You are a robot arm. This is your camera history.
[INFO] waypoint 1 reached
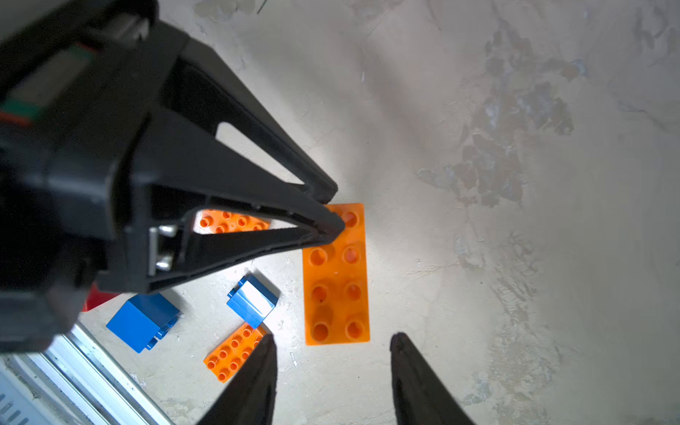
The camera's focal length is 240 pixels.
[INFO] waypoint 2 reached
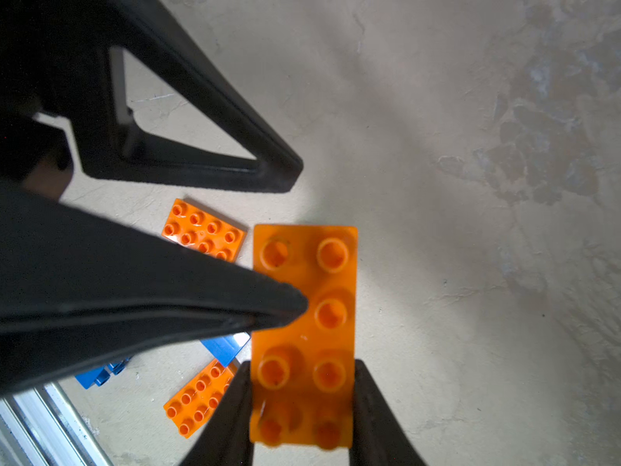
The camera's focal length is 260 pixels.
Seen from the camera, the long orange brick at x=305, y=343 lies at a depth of 3.3 in.
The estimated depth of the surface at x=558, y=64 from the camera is 8.2 in.
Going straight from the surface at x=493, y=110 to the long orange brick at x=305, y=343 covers 9.0 in.
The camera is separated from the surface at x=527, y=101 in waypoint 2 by 8.2 in.
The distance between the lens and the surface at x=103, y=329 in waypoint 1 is 9.9 in.
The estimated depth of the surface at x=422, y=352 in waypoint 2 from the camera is 8.4 in.
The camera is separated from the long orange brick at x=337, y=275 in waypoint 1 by 5.2 in.
